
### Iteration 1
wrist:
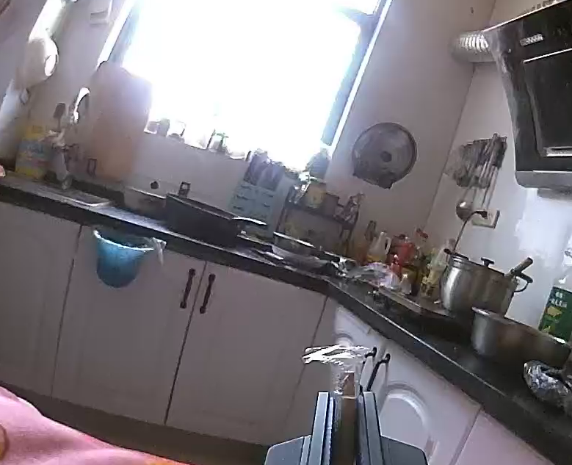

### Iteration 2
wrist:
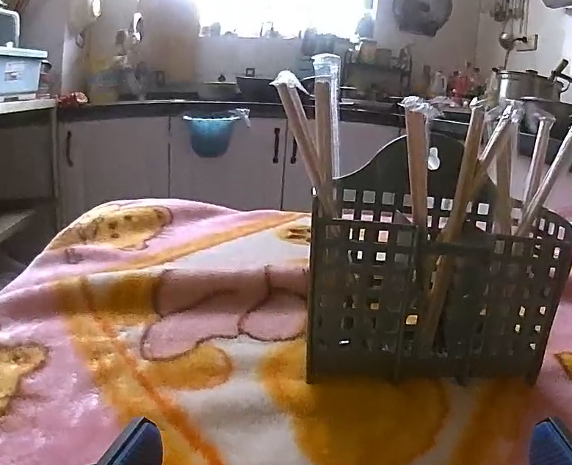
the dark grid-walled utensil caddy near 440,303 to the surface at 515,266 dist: 0.06 m
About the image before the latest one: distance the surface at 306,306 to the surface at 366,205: 0.74 m
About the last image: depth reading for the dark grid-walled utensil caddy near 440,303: 0.27 m
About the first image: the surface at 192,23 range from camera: 1.94 m
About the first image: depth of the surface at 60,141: 1.56 m
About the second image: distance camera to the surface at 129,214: 0.62 m
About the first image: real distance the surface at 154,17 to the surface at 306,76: 0.78 m
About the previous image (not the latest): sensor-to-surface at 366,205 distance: 2.03 m
